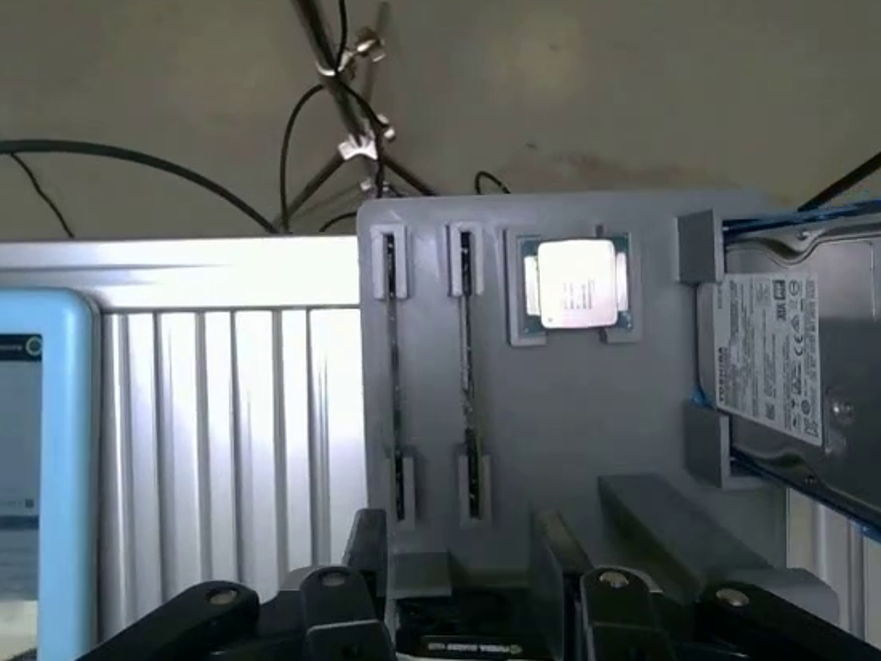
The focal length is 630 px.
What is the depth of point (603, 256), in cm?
30.3
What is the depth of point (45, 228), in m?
1.174
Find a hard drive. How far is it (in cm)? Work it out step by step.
Location: (809, 327)
Opposite edges: (809, 221), (809, 495)
Span in the image = 495 - 221 = 274 px
Physical span ≈ 10.2 cm
Depth = focal length · physical span / span in the image = 630 · 10.2 / 274 = 23.5 cm
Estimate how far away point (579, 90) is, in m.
1.182
